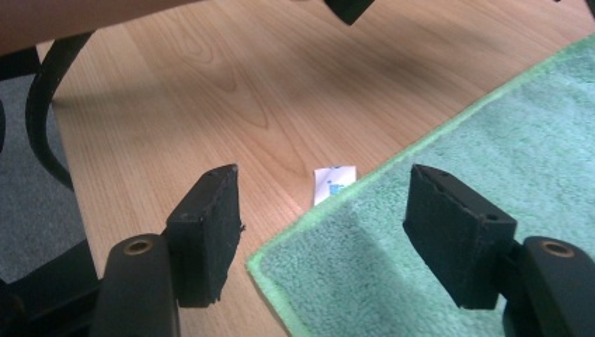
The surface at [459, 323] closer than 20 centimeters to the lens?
Yes

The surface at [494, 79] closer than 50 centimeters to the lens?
Yes

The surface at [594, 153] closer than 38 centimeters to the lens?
Yes

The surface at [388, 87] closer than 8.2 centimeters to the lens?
No

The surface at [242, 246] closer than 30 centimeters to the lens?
Yes

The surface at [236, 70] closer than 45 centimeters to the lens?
Yes

